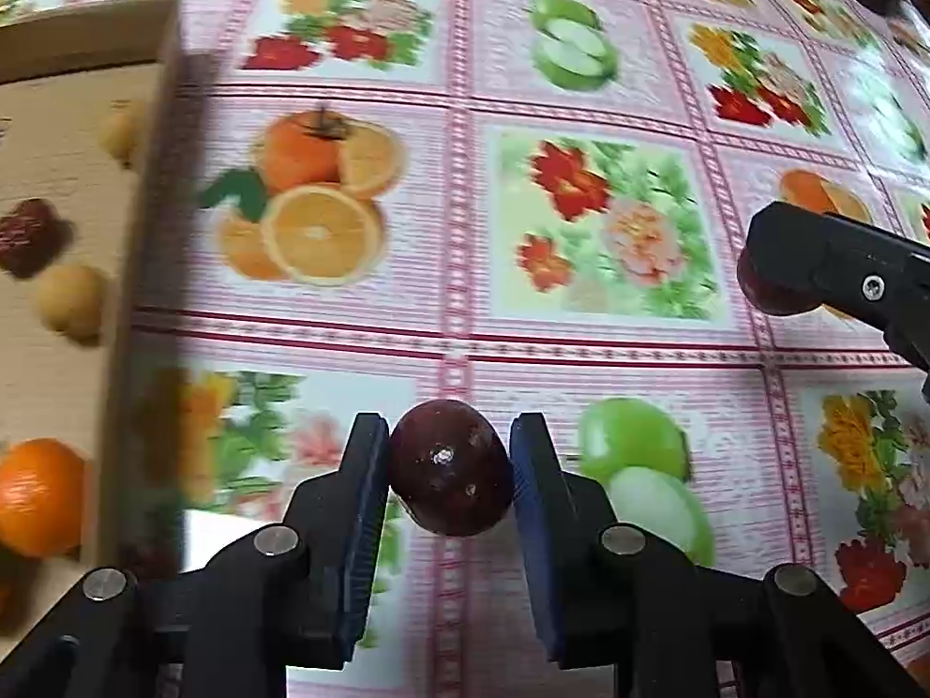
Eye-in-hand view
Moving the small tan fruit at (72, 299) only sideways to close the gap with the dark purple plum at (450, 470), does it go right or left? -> right
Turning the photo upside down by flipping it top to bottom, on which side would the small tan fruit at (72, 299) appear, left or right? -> left
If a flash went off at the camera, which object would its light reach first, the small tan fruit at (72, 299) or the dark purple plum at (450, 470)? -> the dark purple plum
